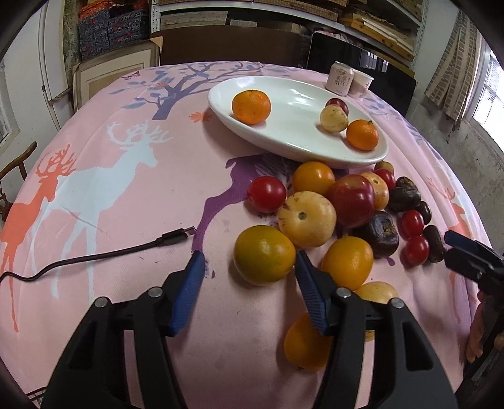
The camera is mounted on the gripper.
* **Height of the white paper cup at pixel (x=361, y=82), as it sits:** 10 cm
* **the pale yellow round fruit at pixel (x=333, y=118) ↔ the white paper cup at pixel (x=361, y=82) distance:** 35 cm
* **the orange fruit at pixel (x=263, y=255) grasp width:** 3 cm
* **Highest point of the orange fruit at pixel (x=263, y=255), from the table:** 3 cm
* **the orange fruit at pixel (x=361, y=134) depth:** 20 cm
